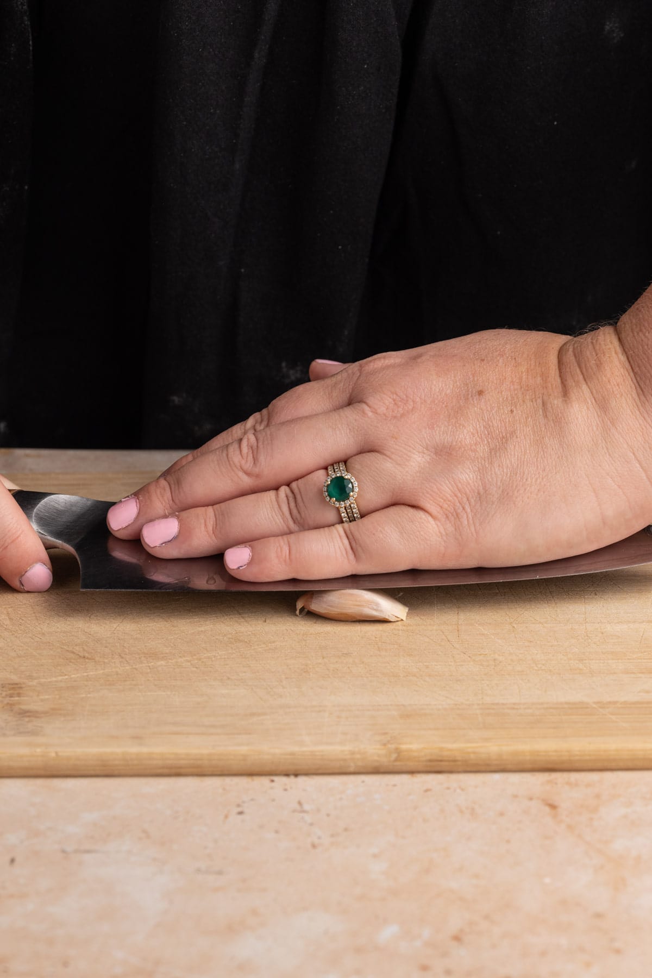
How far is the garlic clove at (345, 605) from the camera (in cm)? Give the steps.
Opposite edges: (295, 605), (407, 606)
Physical size ≈ 3.5 cm
Apparent size = sqrt((407 - 295)^2 + (606 - 605)^2) = 112 px
Focal length ≈ 2790 px
Distance = focal length * physical size / apparent size = 2790 * 3.5 / 112 = 87.2 cm
